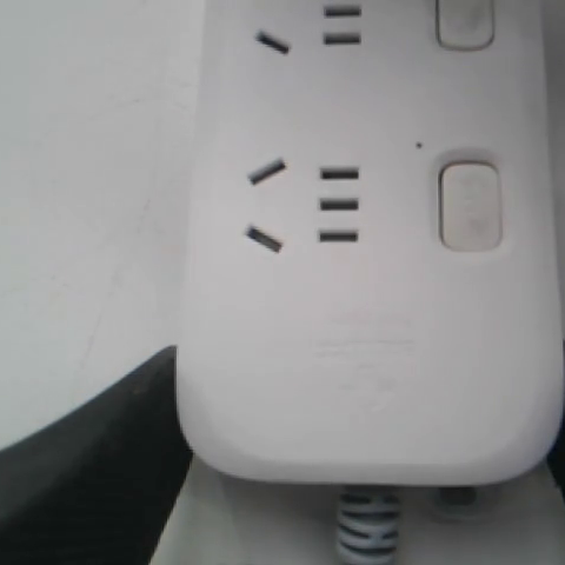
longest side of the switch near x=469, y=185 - 0.7 in
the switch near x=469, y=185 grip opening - 0.4 in
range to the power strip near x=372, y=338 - 4.1 in
